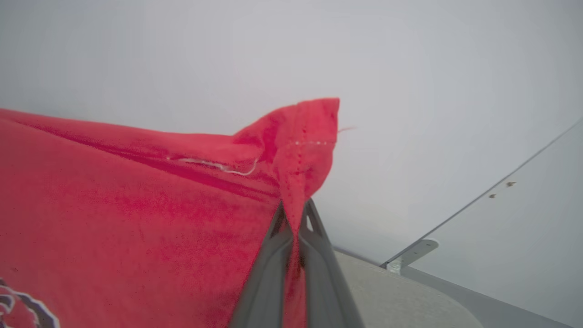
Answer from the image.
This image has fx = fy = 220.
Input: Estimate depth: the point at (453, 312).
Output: approximately 29.4 centimeters
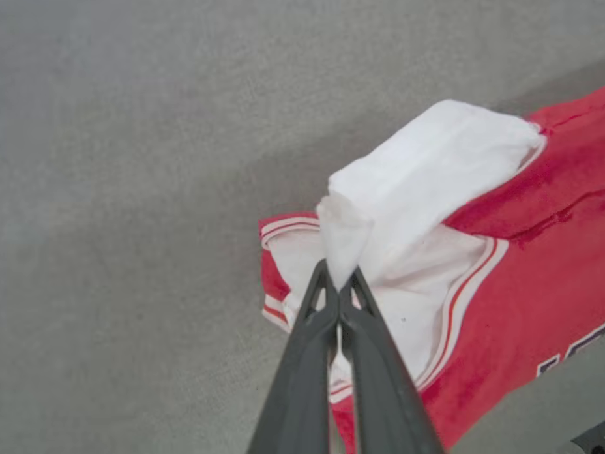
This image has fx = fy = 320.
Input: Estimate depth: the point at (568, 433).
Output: approximately 21.6 centimeters
